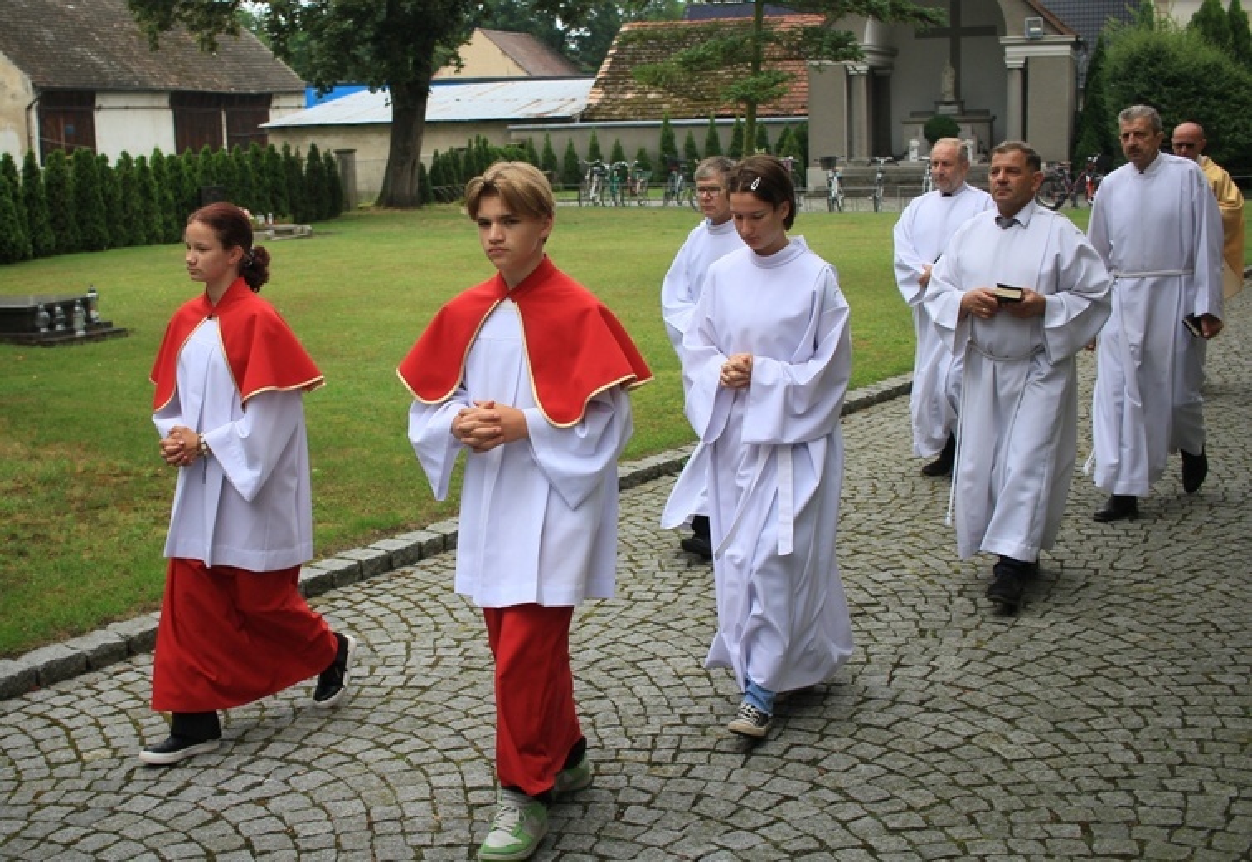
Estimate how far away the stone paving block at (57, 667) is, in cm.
669.9
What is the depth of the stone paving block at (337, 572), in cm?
812.5
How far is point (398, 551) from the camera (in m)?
8.508
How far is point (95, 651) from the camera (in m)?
6.887
